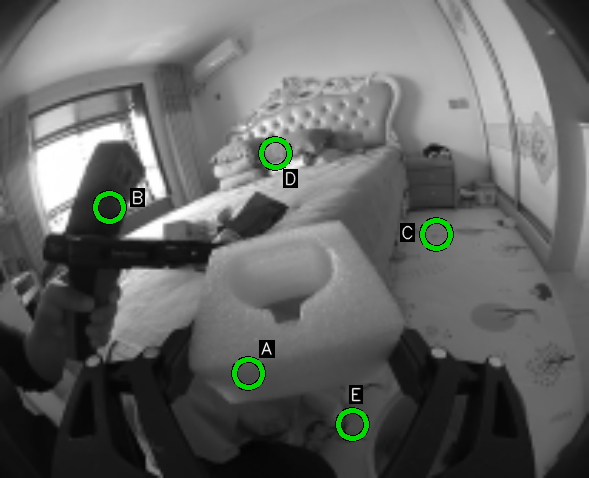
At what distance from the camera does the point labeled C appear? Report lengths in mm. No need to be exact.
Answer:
1233 mm, roughly.
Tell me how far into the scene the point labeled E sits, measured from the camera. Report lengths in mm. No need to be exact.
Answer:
The camera is 464 mm from the point labeled E.
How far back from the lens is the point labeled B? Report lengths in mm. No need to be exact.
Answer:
Its depth is about 142 mm.
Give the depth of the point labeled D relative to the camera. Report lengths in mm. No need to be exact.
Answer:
1870 mm or so.
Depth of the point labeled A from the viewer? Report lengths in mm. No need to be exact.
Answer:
71 mm.
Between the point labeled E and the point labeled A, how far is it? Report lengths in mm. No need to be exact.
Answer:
approx 615 mm
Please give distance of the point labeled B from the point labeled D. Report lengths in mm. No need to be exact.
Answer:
approx 1899 mm
